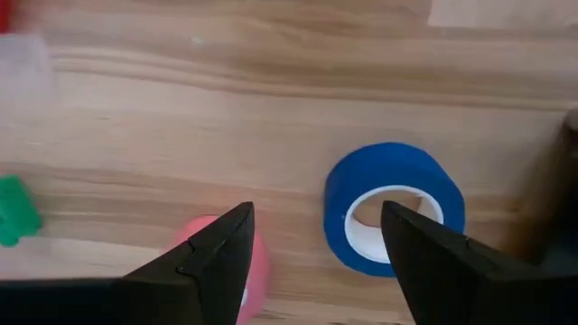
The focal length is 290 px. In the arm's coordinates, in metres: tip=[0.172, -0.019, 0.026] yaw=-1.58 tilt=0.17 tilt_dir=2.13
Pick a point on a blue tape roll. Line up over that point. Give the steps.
Blue tape roll: at (390, 166)
Going straight down, the gripper lands at: (328, 162)
Gap right in the picture: about 0.028 m
Gap up in the picture: about 0.008 m
Picture right, in the arm's axes = (cos(yaw), sin(yaw)) = (cos(-1.58), sin(-1.58)) = (-0.009, -1.000)
Picture up, in the arm's axes = (-sin(yaw), cos(yaw)) = (1.000, -0.009)
Move = gap right * picture right + gap up * picture up = 0.028 * (-0.009, -1.000) + 0.008 * (1.000, -0.009) = (0.008, -0.028) m
New position = tip + move = (0.172, -0.019) + (0.008, -0.028) = (0.180, -0.047) m
Distance to move = sqrt(0.008^2 + (-0.028)^2) = 0.029 m
Lined up before the move (within 0.02 m)? 0.029 >= 0.02, so no
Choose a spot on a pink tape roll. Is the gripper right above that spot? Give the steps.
Pink tape roll: at (257, 281)
Going straight down, the gripper lands at: (328, 162)
Gap right in the picture: about -0.036 m
Gap up in the picture: about -0.073 m
Picture right, in the arm's axes = (cos(yaw), sin(yaw)) = (cos(-1.58), sin(-1.58)) = (-0.009, -1.000)
Picture up, in the arm's axes = (-sin(yaw), cos(yaw)) = (1.000, -0.009)
Move = gap right * picture right + gap up * picture up = -0.036 * (-0.009, -1.000) + (-0.073) * (1.000, -0.009) = (-0.073, 0.037) m
New position = tip + move = (0.172, -0.019) + (-0.073, 0.037) = (0.099, 0.018) m
Distance to move = sqrt((-0.073)^2 + 0.037^2) = 0.082 m
Lined up (within 0.02 m)? 0.082 >= 0.02, so no
